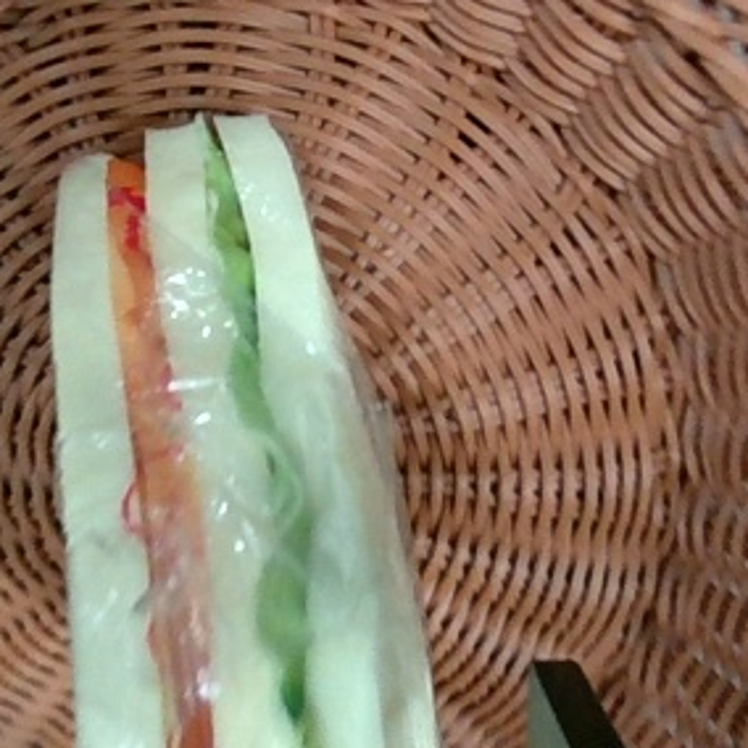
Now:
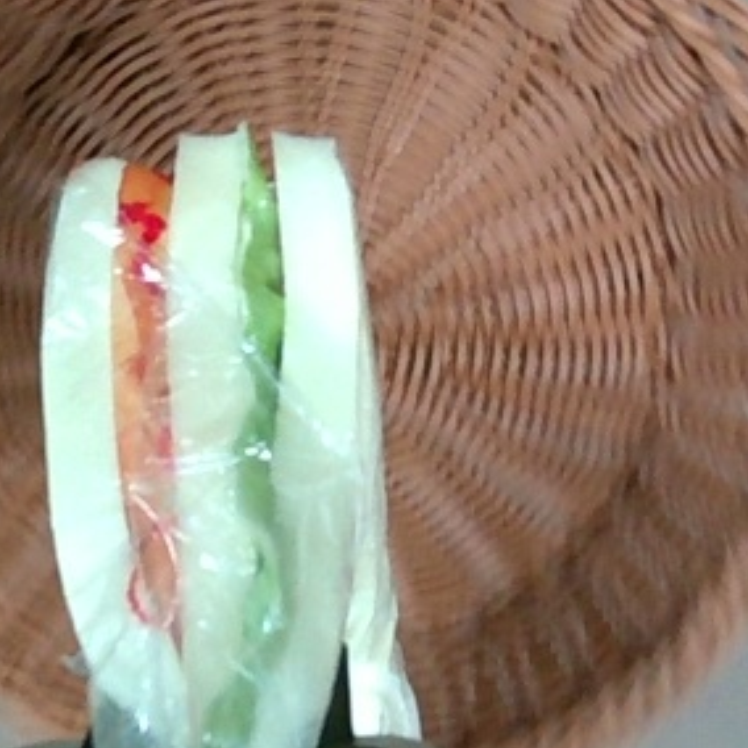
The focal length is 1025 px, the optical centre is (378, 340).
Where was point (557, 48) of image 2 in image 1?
[501, 74]
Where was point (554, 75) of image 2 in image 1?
[500, 108]
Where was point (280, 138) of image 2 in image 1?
moved
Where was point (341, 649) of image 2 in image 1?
moved
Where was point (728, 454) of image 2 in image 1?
out of view
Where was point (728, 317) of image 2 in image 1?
out of view
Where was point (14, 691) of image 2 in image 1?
out of view
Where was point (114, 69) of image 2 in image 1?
out of view
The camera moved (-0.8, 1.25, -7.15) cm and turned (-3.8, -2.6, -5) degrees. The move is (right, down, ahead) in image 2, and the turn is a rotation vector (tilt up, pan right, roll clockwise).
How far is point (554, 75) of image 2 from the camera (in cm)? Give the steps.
Same point in image 1: (500, 108)
Lens distortion: small
Without the rotation = (500, 108) rotated by (3.8, 2.6, 5) degrees = (573, 47)
Disparity in y = 47 - 75 = -28 px
Pixels from centre = 47 - 340 = -293 px
Depth = (focal length * move down - pixels from centre * move ahead) / disparity = (1025 * 1.25 - (-293) * (-7.15)) / (-28) = (1281.25 - 2094.95) / (-28) = -813.7 / (-28) = 29.1 cm
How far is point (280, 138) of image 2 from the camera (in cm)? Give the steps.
Same point in image 1: it moved, so can't triangulate
Estimated depth ~ 16.4 cm
